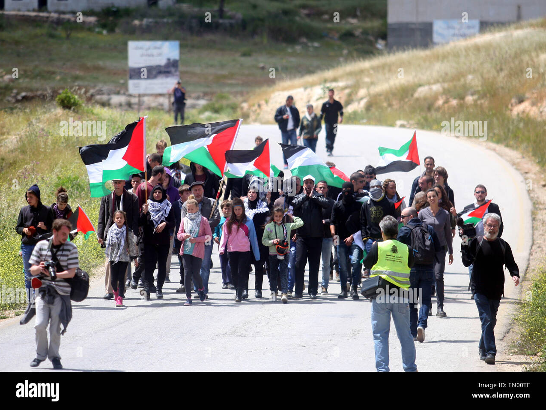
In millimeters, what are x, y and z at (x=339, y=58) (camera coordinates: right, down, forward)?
(7252, -15829, 74565)

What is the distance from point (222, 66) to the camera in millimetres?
65811

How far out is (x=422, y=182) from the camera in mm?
11977

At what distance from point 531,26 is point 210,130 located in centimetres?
3776

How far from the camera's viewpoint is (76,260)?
8046mm

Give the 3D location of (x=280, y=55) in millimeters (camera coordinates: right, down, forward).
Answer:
(791, -16261, 74625)

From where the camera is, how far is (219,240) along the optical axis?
41.6 feet

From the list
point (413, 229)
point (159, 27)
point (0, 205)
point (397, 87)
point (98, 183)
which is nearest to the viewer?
point (413, 229)

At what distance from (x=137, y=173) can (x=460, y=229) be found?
554 centimetres

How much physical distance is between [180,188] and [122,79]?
48.4 metres

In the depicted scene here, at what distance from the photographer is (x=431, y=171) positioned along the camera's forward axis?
13.0 metres

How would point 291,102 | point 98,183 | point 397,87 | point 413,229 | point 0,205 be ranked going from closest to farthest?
point 413,229 → point 98,183 → point 0,205 → point 291,102 → point 397,87

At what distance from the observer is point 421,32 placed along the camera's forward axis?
59.5 metres

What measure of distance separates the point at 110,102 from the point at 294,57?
1119 inches

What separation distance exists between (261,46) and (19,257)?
65.8 metres

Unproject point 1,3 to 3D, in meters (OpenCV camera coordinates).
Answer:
(-28.55, -21.16, 72.12)

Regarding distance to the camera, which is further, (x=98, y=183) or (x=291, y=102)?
(x=291, y=102)

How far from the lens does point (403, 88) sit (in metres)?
37.9

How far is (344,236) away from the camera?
12266mm

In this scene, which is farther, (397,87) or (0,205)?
(397,87)

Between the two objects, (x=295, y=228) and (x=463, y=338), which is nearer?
(x=463, y=338)

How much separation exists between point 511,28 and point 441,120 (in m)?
18.0

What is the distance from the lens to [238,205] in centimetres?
1171
